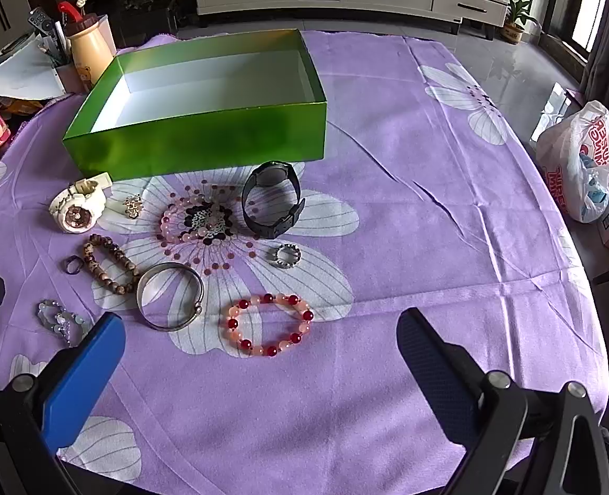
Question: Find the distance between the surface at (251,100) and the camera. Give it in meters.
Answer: 0.39

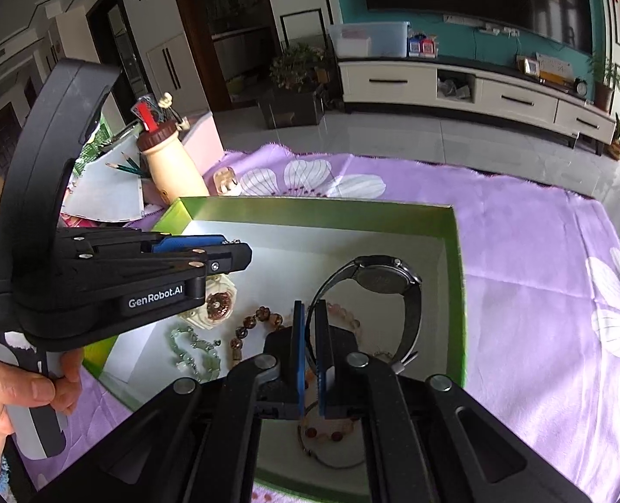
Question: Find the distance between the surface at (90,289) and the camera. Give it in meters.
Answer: 0.06

